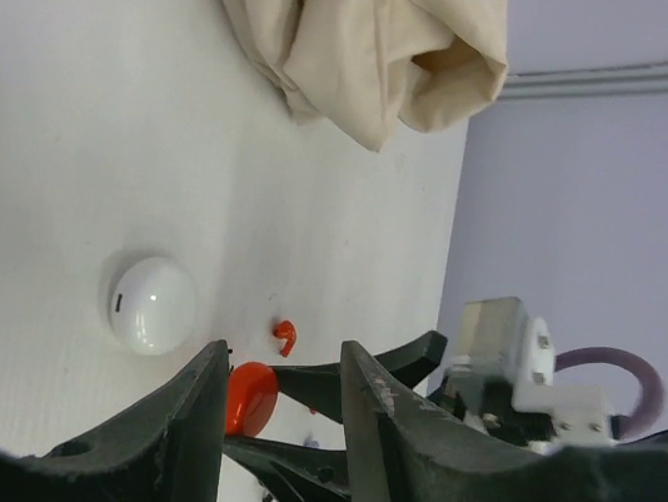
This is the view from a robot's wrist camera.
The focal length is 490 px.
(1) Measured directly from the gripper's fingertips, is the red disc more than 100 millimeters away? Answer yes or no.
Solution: yes
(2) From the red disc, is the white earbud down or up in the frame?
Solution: up
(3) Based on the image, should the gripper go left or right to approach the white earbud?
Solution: left
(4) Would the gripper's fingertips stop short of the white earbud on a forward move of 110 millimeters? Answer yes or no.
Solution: no
